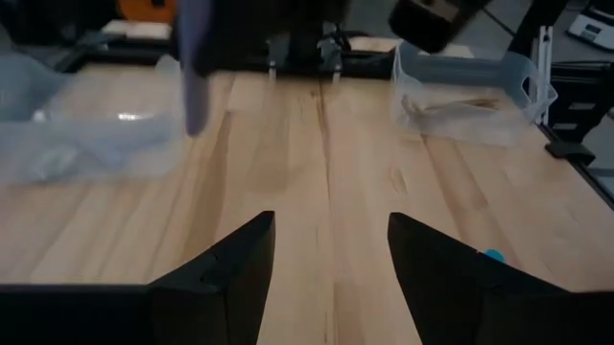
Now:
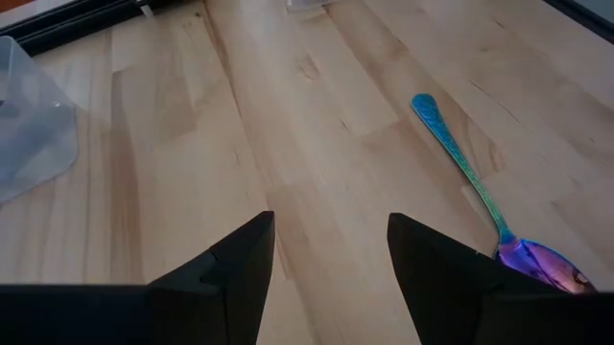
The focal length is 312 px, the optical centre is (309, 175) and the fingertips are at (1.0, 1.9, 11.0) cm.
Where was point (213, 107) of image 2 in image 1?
[306, 178]
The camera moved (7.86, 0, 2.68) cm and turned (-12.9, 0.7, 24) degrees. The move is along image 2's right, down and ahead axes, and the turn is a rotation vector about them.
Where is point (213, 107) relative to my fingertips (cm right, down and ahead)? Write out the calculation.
In image 1: (306, 178)
Lens distortion: small
Without the rotation = (306, 178) rotated by (12.9, -0.7, -24) degrees = (289, 111)
Parallax in x = 289 − 213 = 76 px
Pixels from centre = 289 − 309 = -20 px
Depth = (focal length × move right − pixels from centre × move ahead) / parallax = (312 × 7.86 − (-20) × 2.68) / 76 = (2452.32 − (-53.6)) / 76 = 2505.92 / 76 = 33.0 cm
Right of the camera = (x − centre x) × depth / focal length = (213 − 309) × 33.0 / 312 = -10.2 cm
Down from the camera = (y − centre y) × depth / focal length = (107 − 175) × 33.0 / 312 = -7.2 cm
From the fingertips = (right, down, depth) − fingertips = (-10.2, -7.2, 33.0) − (1.0, 1.9, 11.0) = (-11.2, -9.1, 22.0) cm
Between the fingers? no
